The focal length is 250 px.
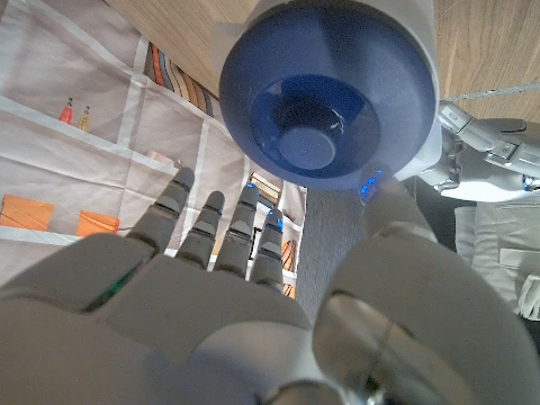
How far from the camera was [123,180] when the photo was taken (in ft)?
1.464

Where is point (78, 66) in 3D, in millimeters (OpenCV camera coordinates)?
(-318, -207, 398)

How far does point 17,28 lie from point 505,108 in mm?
876

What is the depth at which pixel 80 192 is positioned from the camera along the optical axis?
391 millimetres

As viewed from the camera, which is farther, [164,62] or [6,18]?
[164,62]

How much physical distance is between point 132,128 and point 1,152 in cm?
19.1

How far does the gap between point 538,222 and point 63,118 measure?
118.1cm

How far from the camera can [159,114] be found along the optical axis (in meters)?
0.509

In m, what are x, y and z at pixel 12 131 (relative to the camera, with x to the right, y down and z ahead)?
(-0.360, -0.092, 0.327)

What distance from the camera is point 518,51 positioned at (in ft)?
1.457

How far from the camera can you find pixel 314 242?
99.3 centimetres

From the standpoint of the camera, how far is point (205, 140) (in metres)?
0.602

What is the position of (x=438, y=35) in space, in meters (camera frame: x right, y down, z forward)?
(0.263, -0.243, 0.430)

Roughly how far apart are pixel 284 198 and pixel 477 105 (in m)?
0.521

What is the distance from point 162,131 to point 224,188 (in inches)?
7.81

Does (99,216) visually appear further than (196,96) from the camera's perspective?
No

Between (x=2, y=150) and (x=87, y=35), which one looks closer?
(x=2, y=150)

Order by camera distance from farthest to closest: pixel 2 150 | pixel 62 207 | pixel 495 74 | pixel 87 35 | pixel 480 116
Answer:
pixel 480 116, pixel 495 74, pixel 87 35, pixel 62 207, pixel 2 150

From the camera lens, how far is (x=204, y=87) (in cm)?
62.8

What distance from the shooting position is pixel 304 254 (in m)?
0.961

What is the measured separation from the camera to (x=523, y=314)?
74.7 cm

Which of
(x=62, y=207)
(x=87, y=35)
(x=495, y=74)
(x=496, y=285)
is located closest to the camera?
(x=62, y=207)

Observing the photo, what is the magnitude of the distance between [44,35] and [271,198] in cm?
60.7
